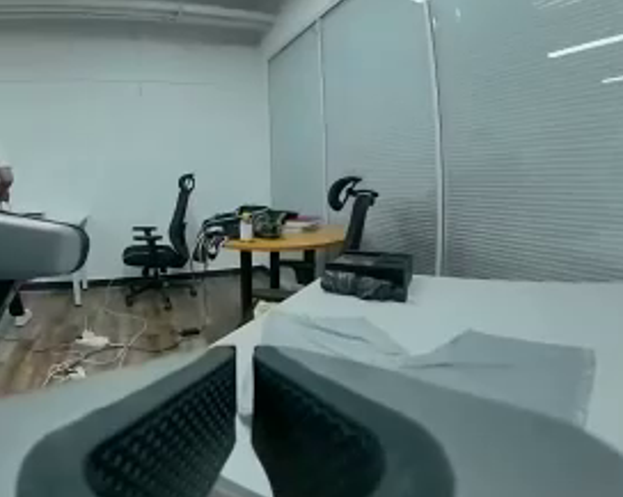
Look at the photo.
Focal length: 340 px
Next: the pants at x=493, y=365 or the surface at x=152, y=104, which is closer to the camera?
pants at x=493, y=365
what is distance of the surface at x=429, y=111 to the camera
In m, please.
1.656
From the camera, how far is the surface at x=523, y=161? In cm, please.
129.0
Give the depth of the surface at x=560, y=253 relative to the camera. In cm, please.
122.1
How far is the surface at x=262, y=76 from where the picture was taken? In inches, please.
130.6
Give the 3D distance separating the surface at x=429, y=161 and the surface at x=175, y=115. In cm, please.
246.7
